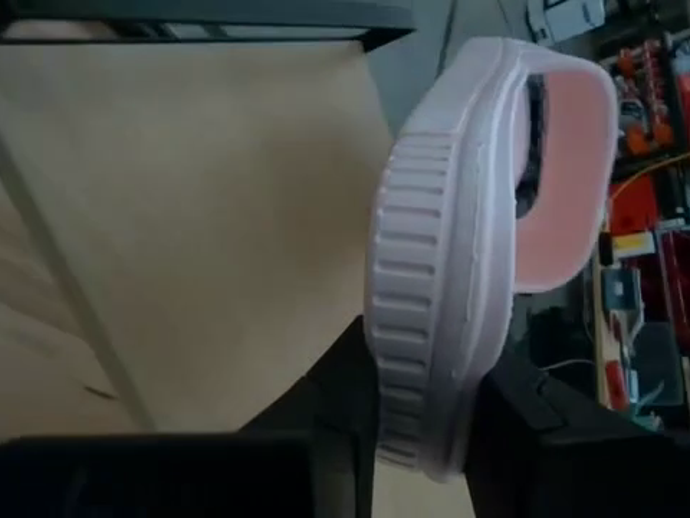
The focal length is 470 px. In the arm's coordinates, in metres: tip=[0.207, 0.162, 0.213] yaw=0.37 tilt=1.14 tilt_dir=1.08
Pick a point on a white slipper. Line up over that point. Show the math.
White slipper: at (456, 256)
Spot straight below the gripper: (201, 359)
Gap right in the picture ≈ -0.028 m, after correcting for the viewing angle (in raw pixels, the point is right of the landing spot)
Gap up in the picture ≈ 0.010 m
Picture right, in the arm's axes = (cos(yaw), sin(yaw)) = (cos(0.37), sin(0.37)) = (0.932, 0.362)
Picture up, in the arm's axes = (-sin(yaw), cos(yaw)) = (-0.362, 0.932)
Move = gap right * picture right + gap up * picture up = -0.028 * (0.932, 0.362) + 0.010 * (-0.362, 0.932) = (-0.030, -0.001) m
Target = tip + move = (0.207, 0.162) + (-0.030, -0.001) = (0.177, 0.161) m
Distance to move = sqrt((-0.030)^2 + (-0.001)^2) = 0.030 m
Already lined up (within 0.02 m)? 0.030 >= 0.02, so no
